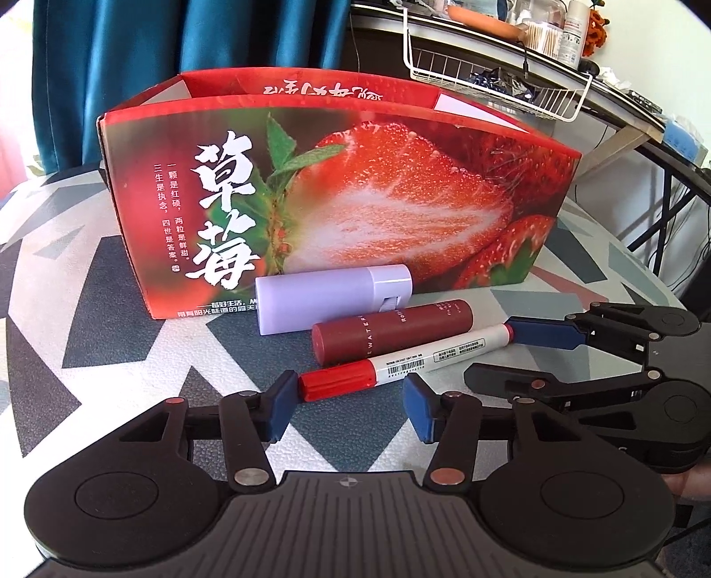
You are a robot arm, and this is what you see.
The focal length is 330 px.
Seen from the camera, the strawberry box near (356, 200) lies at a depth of 169 mm.
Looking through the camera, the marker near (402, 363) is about 174 mm away.
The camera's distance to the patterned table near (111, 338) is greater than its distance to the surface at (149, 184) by 40 mm.
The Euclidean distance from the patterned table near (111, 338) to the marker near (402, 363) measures 178 mm.
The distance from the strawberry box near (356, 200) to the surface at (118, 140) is 124 mm.
